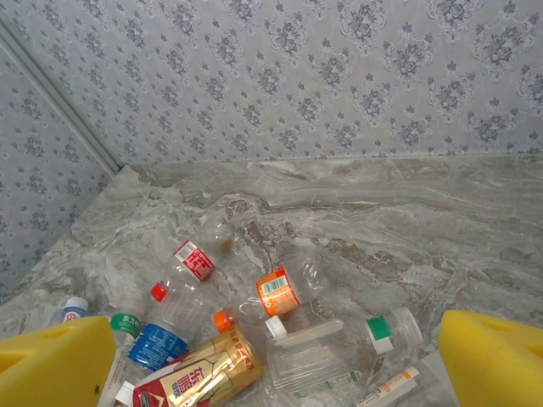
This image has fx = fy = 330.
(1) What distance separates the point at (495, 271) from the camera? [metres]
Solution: Roughly 0.395 metres from the viewpoint.
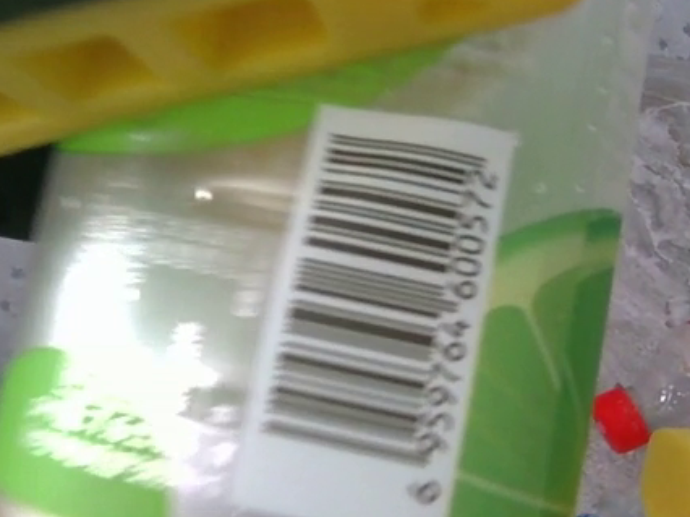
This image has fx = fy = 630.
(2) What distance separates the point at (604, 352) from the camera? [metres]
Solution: Roughly 0.394 metres from the viewpoint.
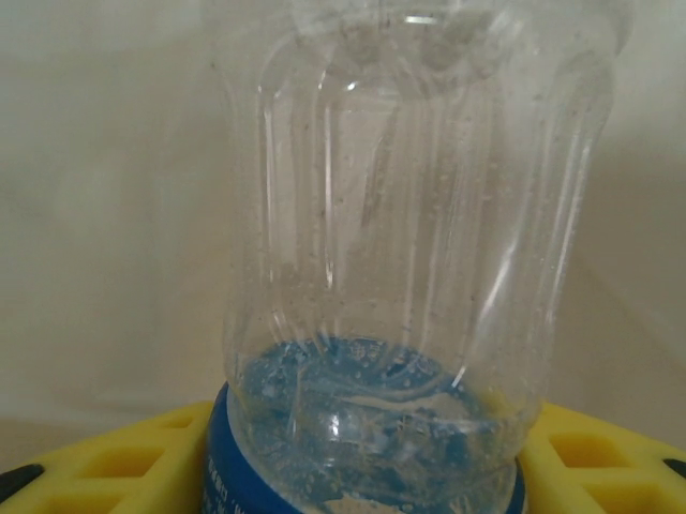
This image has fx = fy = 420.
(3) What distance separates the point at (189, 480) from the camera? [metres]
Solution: Roughly 0.072 metres from the viewpoint.
